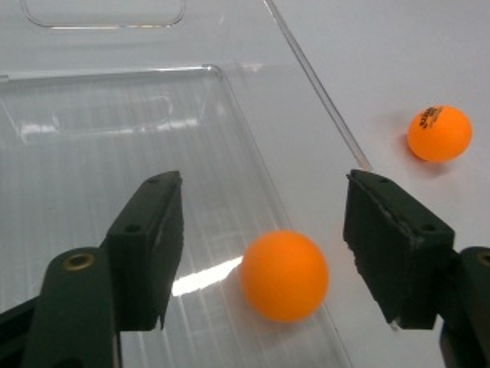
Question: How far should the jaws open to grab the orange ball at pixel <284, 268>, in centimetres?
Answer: Somewhere near 4.0 centimetres.

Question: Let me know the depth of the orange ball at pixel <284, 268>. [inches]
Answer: Roughly 6.1 inches.

